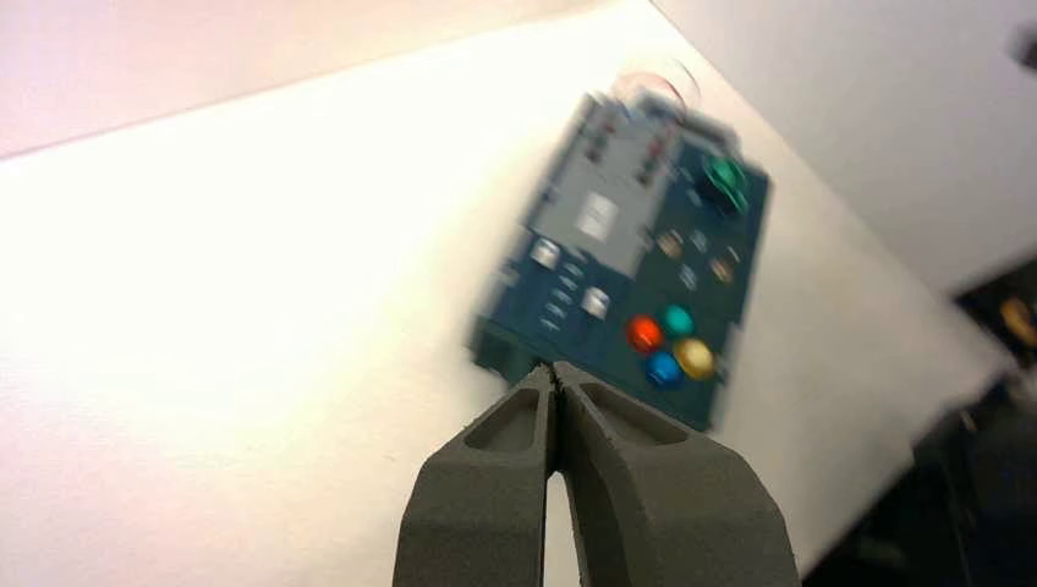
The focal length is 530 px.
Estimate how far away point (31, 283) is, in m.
0.468
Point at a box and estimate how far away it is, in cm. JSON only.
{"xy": [612, 246], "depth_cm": 49.9}
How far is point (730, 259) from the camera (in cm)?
52.5
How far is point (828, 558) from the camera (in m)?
0.497
